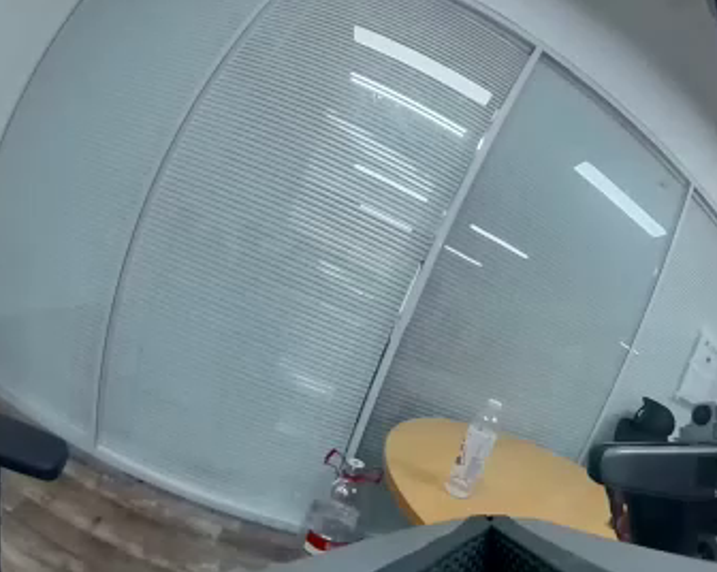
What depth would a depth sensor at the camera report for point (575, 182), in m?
1.24 meters

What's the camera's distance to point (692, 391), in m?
1.11 meters

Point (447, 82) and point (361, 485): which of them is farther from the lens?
point (447, 82)

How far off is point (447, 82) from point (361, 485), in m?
1.64 meters

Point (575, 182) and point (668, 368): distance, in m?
1.14 meters

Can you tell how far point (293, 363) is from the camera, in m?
1.28 meters

